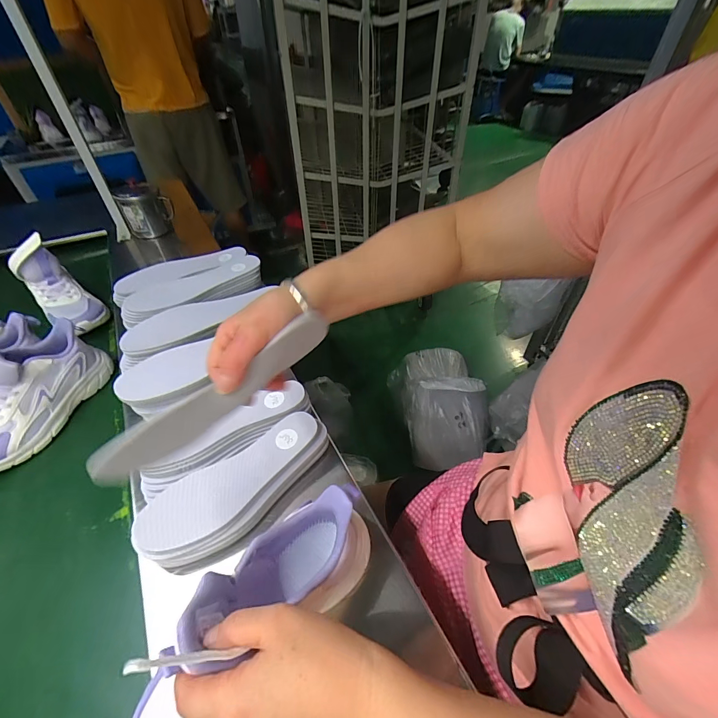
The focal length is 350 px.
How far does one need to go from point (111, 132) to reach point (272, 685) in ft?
8.331

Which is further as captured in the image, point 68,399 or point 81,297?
point 81,297

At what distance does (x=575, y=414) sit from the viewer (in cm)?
22.4

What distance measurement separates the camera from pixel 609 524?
19.6cm

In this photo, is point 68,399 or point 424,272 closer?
point 424,272

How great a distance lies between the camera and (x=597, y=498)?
0.208 m

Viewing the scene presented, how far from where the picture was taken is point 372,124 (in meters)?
1.389

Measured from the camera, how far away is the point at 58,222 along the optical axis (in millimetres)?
1230

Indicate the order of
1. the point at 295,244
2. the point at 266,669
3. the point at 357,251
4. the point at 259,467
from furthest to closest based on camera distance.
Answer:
the point at 295,244, the point at 259,467, the point at 357,251, the point at 266,669

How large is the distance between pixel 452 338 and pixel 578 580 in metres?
1.340

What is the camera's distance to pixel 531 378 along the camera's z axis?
115.8 cm

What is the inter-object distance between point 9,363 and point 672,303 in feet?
2.182

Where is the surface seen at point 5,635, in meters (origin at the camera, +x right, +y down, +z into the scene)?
(-0.352, 0.275, 0.352)

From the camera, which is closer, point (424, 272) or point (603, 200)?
point (603, 200)

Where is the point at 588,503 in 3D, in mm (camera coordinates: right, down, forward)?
(138, 87, 212)

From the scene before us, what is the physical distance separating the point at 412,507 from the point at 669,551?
371 millimetres

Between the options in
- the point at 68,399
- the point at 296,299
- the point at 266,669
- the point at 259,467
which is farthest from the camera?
the point at 68,399

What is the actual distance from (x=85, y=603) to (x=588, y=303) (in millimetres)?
536

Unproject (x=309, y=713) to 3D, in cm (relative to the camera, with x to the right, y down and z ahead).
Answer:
(-2.6, 18.5, 18.5)

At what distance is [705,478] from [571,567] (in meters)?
0.127

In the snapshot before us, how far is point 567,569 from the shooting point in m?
0.239

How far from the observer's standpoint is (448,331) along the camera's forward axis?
150.6 centimetres

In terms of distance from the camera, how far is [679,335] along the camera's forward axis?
0.178 metres
